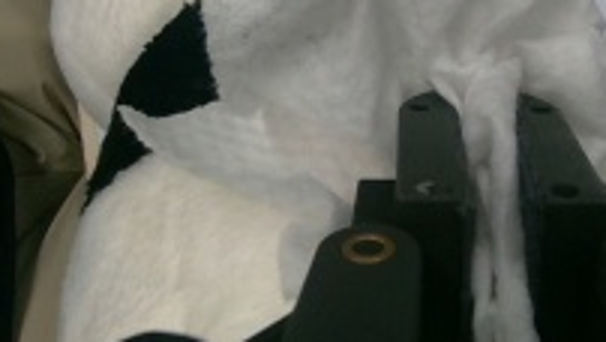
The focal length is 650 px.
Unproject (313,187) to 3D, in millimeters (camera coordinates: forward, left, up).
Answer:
(110, -2, -3)

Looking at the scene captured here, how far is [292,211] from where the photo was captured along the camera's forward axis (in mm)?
112

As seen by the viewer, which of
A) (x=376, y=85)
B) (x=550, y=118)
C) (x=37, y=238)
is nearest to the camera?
(x=550, y=118)

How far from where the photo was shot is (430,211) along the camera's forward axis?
2.96 inches

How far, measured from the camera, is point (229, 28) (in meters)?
0.10

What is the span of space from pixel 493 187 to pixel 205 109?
4.9 centimetres

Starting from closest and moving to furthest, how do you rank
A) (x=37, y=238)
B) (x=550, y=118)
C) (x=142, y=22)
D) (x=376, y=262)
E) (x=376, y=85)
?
(x=376, y=262)
(x=550, y=118)
(x=376, y=85)
(x=142, y=22)
(x=37, y=238)

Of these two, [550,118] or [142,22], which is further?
[142,22]

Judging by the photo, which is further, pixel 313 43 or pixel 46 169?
pixel 46 169

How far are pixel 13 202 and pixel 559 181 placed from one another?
0.35 metres

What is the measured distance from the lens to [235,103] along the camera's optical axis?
0.11 meters

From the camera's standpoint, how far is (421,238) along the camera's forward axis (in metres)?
0.08

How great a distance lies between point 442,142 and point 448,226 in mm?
16

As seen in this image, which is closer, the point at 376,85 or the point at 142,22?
the point at 376,85

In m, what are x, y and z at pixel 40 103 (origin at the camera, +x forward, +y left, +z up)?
(0.397, 0.147, 0.040)

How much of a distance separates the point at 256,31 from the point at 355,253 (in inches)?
1.71

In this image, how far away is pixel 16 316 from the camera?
0.36 meters

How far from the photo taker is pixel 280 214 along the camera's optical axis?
0.11 meters

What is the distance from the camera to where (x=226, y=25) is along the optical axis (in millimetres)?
100

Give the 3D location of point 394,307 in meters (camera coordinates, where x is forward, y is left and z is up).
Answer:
(0.062, -0.009, -0.013)

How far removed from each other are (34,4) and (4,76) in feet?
0.14

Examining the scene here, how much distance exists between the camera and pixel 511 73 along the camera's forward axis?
0.10 m
